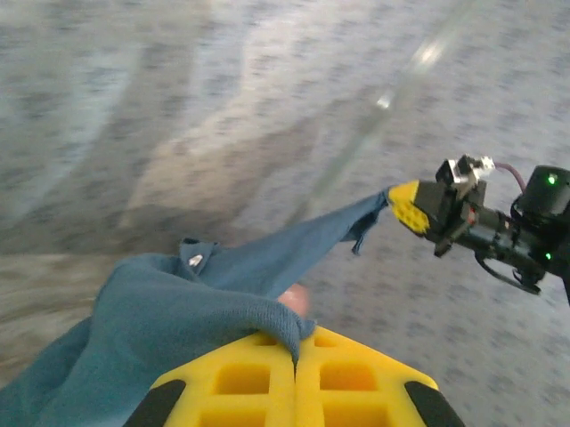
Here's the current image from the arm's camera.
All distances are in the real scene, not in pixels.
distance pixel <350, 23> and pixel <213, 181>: 411 mm.
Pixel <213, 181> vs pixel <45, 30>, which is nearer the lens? Pixel <45, 30>.
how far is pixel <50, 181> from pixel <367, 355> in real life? 629 mm.
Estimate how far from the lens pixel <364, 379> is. 70 mm.
